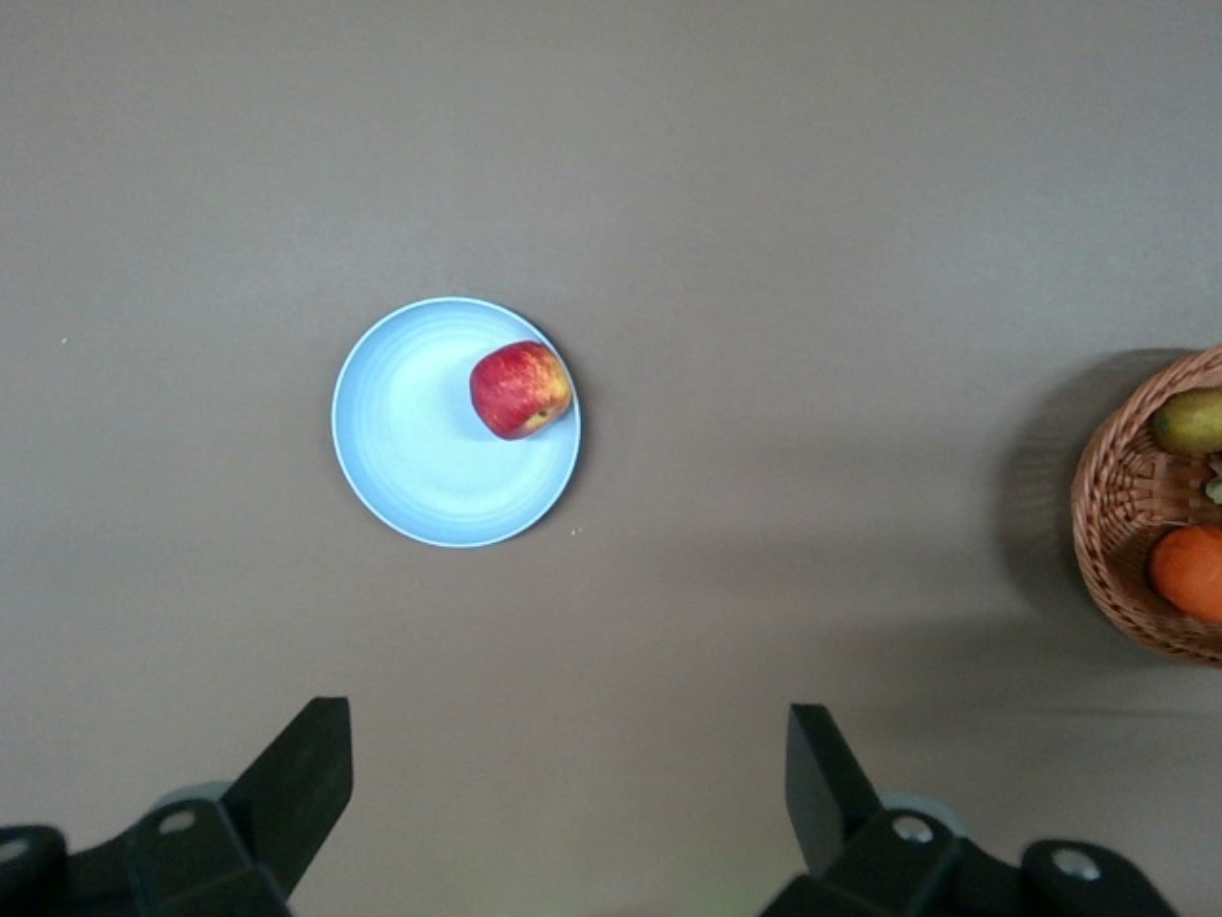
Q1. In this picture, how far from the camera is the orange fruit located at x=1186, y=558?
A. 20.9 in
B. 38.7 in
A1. A

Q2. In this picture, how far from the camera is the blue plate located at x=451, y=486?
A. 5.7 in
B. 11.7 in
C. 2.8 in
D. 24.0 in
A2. D

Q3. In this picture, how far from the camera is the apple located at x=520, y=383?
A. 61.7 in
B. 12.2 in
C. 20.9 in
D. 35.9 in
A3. C

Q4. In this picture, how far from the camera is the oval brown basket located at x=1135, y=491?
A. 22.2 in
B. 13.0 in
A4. A

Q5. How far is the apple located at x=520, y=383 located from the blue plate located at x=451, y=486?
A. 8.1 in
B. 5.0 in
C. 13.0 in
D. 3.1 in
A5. B

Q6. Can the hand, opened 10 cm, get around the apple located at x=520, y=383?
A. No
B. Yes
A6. B

